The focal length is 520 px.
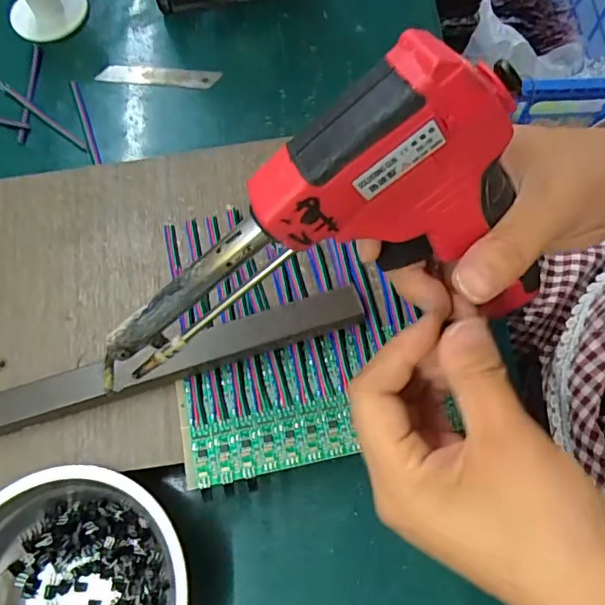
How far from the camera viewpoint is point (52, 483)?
0.280 meters

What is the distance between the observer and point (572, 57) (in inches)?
45.39

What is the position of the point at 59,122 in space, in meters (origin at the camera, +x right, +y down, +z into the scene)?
(-0.191, -0.141, 0.411)

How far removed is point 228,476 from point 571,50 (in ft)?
4.166

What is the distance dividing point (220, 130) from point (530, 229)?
27.2cm

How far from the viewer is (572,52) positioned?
116.1 cm

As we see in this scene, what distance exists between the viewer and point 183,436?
28.7 cm

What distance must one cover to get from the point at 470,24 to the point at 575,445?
1.079 meters

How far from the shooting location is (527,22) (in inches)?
45.77

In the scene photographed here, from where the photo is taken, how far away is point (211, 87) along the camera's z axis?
421mm

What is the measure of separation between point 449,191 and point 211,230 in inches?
7.11

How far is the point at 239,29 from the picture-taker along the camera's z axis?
444 mm

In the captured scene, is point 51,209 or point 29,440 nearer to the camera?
point 29,440

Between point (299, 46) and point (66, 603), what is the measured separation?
1.381 ft

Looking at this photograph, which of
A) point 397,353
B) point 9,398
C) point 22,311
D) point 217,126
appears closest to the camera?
point 397,353

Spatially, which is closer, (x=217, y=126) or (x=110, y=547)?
(x=110, y=547)

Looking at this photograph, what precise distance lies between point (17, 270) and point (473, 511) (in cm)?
29.3

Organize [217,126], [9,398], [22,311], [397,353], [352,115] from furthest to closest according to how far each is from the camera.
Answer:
1. [217,126]
2. [22,311]
3. [9,398]
4. [397,353]
5. [352,115]

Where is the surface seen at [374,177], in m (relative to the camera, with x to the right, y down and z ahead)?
(0.024, -0.042, 0.177)

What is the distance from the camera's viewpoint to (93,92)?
422mm

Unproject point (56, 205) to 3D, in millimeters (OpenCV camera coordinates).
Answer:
(-161, -63, 342)

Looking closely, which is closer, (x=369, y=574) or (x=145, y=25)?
(x=369, y=574)

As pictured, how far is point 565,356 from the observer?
1.261 feet
